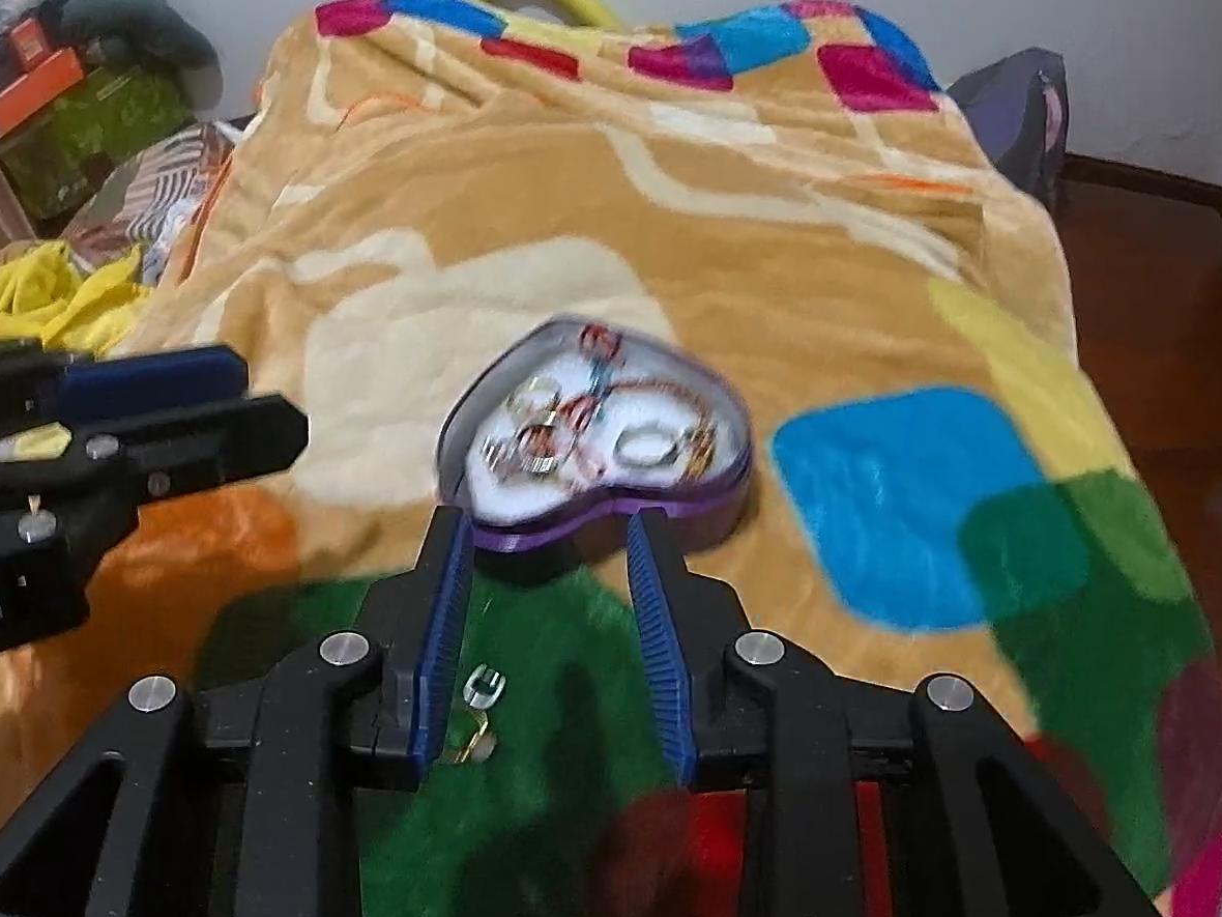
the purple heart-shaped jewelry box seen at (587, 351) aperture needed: 100 mm
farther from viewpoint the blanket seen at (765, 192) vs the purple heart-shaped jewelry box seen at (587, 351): The blanket
